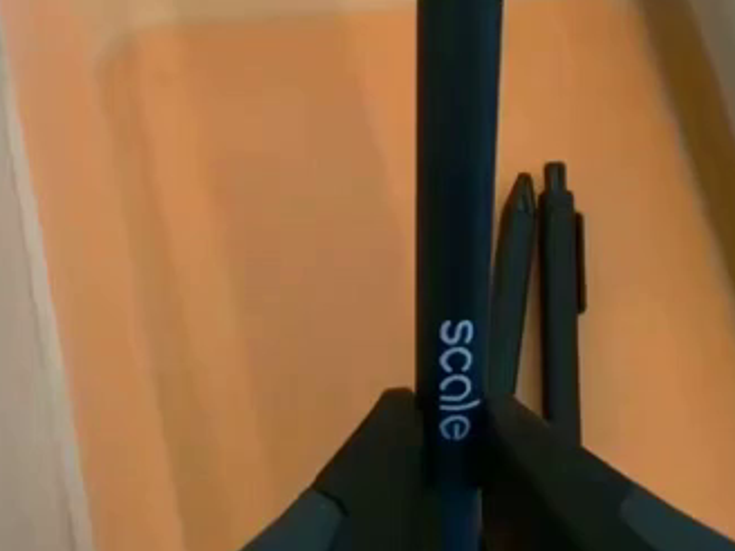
The black pen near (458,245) is at a depth of 4 inches.
